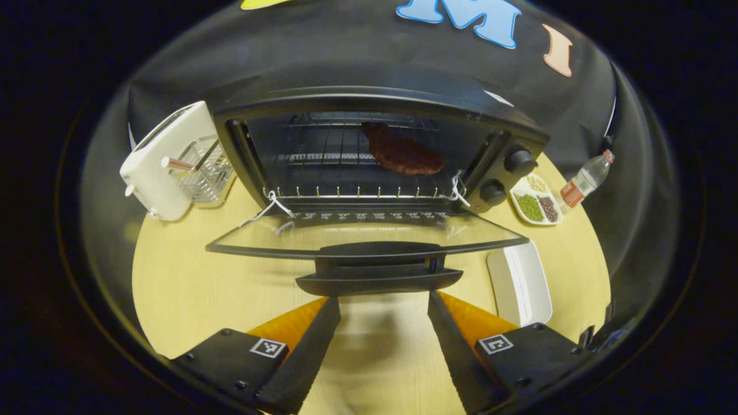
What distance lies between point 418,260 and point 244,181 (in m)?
0.212

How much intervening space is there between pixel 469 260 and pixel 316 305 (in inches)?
8.69

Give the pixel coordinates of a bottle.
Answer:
[585, 179]

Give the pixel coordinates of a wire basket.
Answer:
[206, 166]

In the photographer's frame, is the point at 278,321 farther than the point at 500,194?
No

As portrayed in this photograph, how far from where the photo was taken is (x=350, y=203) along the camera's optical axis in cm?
26.3

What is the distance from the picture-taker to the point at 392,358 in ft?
0.531

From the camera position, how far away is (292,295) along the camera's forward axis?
204 mm

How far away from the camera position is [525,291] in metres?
0.206

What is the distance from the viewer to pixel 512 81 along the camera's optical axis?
0.340m

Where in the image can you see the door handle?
(378, 268)

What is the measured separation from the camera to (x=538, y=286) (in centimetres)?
18.9

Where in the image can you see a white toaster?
(156, 158)

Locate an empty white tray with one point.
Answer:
[520, 282]

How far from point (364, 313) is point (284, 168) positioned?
23.8 cm

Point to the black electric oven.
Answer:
[378, 114]

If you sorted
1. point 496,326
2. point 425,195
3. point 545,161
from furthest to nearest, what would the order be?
point 545,161 → point 425,195 → point 496,326

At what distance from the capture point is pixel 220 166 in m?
0.271

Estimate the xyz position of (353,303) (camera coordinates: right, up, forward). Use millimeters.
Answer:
(-20, -126, 205)

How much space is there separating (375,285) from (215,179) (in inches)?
12.26

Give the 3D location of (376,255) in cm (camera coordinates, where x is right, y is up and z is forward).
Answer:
(0.5, -3.7, 13.1)

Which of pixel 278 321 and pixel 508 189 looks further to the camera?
pixel 508 189

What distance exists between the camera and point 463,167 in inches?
9.22
